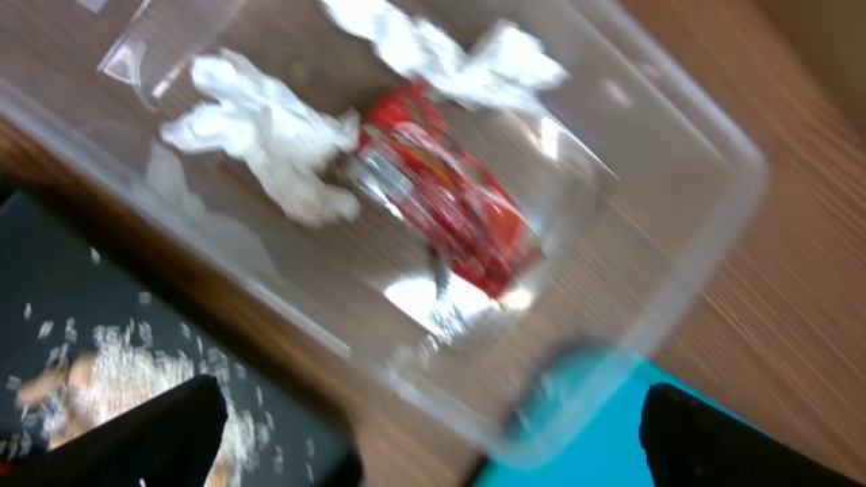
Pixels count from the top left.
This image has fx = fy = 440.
- Euclidean distance to the red wrapper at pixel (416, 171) from fingertips (cm): 17
